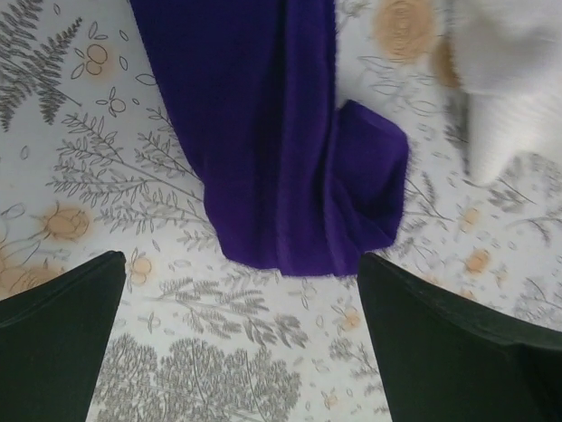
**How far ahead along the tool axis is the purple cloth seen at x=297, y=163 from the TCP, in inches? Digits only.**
1.9

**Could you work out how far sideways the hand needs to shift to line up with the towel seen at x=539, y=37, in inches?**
right by 5.4

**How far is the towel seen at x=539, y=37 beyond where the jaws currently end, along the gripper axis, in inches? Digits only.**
3.7

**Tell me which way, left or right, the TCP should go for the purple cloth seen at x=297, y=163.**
right

